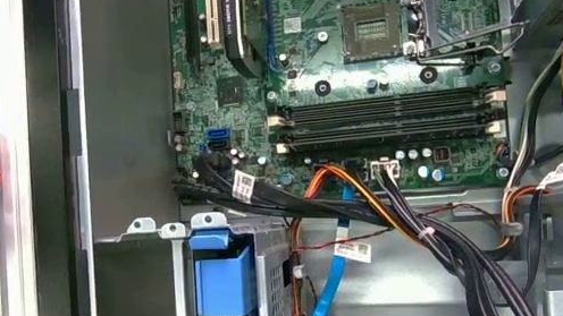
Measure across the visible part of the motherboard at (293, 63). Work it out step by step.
Actual size: about 24.9 cm
Opposite edges: (173, 63), (509, 63)
Apparent size = 509 - 173 = 336 px
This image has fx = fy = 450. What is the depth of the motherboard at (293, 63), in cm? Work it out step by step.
Depth = focal length * actual size / apparent size = 450 * 24.9 / 336 = 33.3 cm
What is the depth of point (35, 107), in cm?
21.1
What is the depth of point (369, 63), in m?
0.329
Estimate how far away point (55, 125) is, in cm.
20.9
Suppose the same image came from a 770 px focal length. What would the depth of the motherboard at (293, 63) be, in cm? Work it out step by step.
Depth = focal length * actual size / apparent size = 770 * 24.9 / 336 = 57.1 cm
